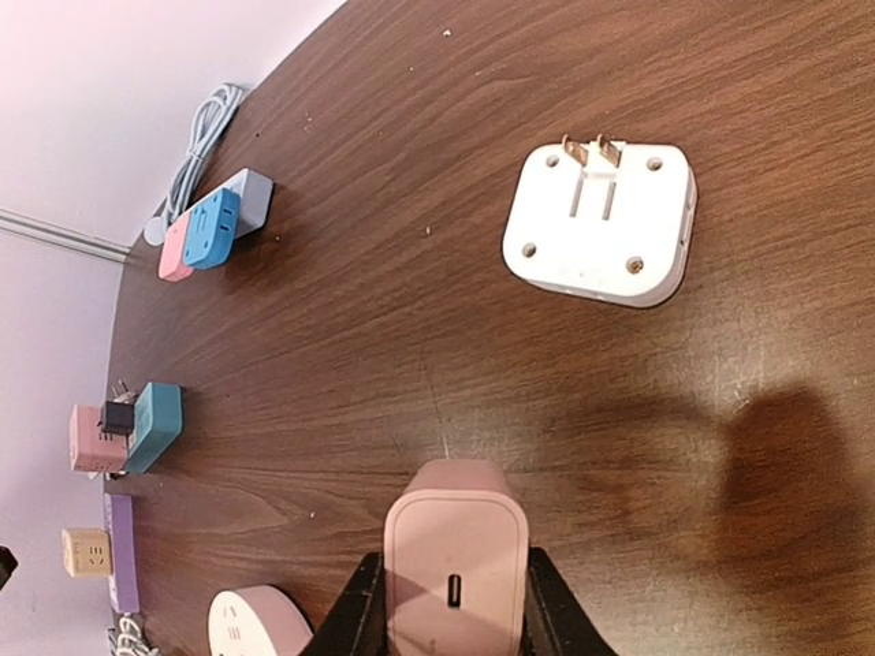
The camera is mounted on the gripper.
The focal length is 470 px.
**Question:** Say the white adapter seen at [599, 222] is blown leftward. Does it drift toward the edge or the middle of the image? Return JSON.
**Answer:** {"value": "the middle"}

**Question:** Sweeping a vertical line from the image's left edge toward its right, would it reach the white adapter before the pink charger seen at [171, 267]? Return JSON.
**Answer:** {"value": "no"}

**Question:** If both were the same real size, which would look smaller in the photo: the pink charger or the white adapter? Return JSON.
**Answer:** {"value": "the pink charger"}

**Question:** In a camera frame with z pointing forward, is the z-offset from the white adapter to the pink charger negative or positive? Return JSON.
**Answer:** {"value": "positive"}

**Question:** If the gripper shifted slightly left, as seen from its camera, would its distance to the pink charger become smaller or larger? Return JSON.
**Answer:** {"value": "smaller"}

